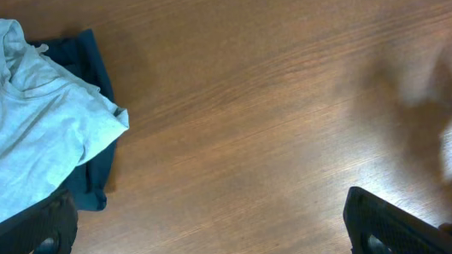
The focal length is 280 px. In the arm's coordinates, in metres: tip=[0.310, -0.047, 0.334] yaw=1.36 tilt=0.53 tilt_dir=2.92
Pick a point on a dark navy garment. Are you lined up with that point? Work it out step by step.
Dark navy garment: pixel (98, 66)
Going straight down, the gripper lands at: (211, 143)
Offset right in the picture ≈ -0.166 m
Offset up in the picture ≈ 0.113 m
Picture right, in the arm's axes = (cos(yaw), sin(yaw)) = (cos(1.36), sin(1.36)) = (0.209, 0.978)
Picture up, in the arm's axes = (-sin(yaw), cos(yaw)) = (-0.978, 0.209)
Move = offset right · picture right + offset up · picture up = -0.166 · (0.209, 0.978) + 0.113 · (-0.978, 0.209) = (-0.145, -0.139) m
Goal = tip + move = (0.310, -0.047) + (-0.145, -0.139) = (0.165, -0.186) m
Distance to move = √((-0.145)² + (-0.139)²) = 0.201 m
Lined up (within 0.02 m)? 0.201 ≥ 0.02, so no
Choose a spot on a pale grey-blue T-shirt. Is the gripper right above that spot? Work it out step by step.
Pale grey-blue T-shirt: pixel (15, 113)
Going straight down, the gripper lands at: (211, 143)
Offset right in the picture ≈ -0.240 m
Offset up in the picture ≈ 0.040 m
Picture right, in the arm's axes = (cos(yaw), sin(yaw)) = (cos(1.36), sin(1.36)) = (0.209, 0.978)
Picture up, in the arm's axes = (-sin(yaw), cos(yaw)) = (-0.978, 0.209)
Move = offset right · picture right + offset up · picture up = -0.240 · (0.209, 0.978) + 0.040 · (-0.978, 0.209) = (-0.089, -0.226) m
Goal = tip + move = (0.310, -0.047) + (-0.089, -0.226) = (0.221, -0.273) m
Distance to move = √((-0.089)² + (-0.226)²) = 0.243 m
Lined up (within 0.02 m)? 0.243 ≥ 0.02, so no
